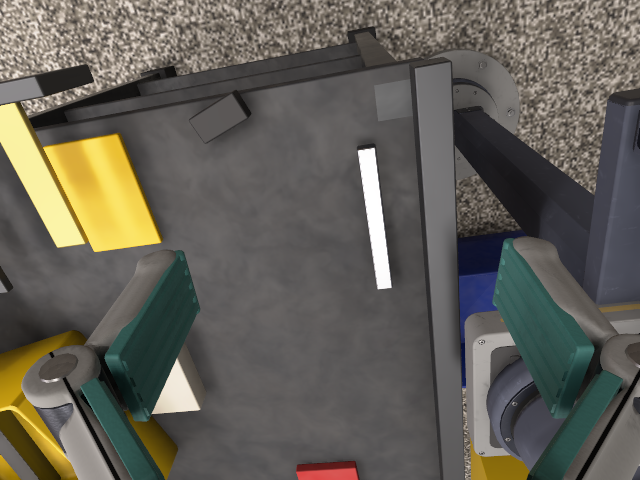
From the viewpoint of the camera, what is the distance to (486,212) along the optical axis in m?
1.36

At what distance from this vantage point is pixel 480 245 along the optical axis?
1.34 metres

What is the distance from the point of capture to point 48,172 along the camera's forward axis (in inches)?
13.95

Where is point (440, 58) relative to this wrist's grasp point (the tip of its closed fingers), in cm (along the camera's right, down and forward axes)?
(9.3, -16.1, 21.6)

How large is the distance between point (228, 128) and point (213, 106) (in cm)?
2.2

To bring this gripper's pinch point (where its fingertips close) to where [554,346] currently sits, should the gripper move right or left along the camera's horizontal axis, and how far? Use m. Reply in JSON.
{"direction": "right", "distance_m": 0.048}

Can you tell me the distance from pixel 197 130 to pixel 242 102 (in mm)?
48

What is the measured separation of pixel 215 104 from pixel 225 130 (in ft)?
0.08

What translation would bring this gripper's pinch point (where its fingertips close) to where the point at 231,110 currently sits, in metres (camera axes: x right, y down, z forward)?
(-0.085, -0.126, 0.241)

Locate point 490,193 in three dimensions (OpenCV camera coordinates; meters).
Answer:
(0.532, -0.145, 1.326)

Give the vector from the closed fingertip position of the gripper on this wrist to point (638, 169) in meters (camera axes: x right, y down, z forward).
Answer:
(0.212, -0.059, 0.157)

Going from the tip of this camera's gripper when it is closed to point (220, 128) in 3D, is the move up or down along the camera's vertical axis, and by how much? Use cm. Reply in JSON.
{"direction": "up", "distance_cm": 11.2}

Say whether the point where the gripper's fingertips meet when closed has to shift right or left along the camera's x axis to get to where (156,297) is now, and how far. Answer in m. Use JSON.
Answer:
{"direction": "left", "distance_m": 0.051}

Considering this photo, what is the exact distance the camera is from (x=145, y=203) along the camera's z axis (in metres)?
0.44

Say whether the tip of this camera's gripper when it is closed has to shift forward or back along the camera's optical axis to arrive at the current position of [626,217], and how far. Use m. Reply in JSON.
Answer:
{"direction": "forward", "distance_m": 0.174}

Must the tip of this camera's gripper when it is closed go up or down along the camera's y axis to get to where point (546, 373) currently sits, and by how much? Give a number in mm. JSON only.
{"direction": "down", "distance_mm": 21}

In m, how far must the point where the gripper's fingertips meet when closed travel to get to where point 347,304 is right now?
0.36

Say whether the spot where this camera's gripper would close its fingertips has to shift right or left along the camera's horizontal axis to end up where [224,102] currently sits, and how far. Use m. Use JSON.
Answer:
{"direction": "left", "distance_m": 0.091}

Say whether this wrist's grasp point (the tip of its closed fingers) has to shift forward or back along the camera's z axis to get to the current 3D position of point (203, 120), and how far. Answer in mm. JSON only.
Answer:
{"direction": "forward", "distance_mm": 246}

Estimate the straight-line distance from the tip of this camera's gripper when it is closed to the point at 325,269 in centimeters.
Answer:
33.8
